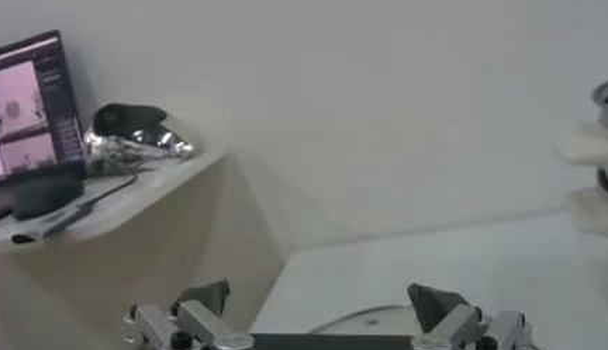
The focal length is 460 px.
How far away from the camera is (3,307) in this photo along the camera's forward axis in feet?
3.40

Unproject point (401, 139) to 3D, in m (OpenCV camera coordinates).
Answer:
(0.154, -0.055, 0.730)

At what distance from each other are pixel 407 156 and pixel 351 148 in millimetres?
90

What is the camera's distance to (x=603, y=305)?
1.539ft

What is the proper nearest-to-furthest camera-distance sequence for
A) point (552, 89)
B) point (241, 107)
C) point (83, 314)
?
point (552, 89)
point (241, 107)
point (83, 314)

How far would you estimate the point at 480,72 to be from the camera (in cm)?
67.8

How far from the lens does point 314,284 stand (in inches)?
26.46

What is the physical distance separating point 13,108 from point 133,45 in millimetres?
264

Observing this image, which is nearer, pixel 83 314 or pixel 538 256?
pixel 538 256

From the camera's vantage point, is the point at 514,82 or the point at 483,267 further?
the point at 514,82

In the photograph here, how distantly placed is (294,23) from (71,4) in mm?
402

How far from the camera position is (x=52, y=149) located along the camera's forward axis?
829 mm

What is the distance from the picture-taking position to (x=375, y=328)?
522mm

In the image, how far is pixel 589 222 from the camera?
0.37 metres

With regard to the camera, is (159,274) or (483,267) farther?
(159,274)

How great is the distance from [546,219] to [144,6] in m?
0.72

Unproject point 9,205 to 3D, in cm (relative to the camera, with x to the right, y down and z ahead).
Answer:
(-41.5, 4.3, 64.5)

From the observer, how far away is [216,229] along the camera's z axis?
853 millimetres

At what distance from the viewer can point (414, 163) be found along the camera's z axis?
73.5 cm

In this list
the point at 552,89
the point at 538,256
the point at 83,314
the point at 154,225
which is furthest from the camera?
the point at 83,314

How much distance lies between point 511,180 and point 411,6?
0.30m

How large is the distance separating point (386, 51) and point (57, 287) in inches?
32.63

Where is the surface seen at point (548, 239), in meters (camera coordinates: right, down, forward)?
(0.333, 0.088, 0.627)
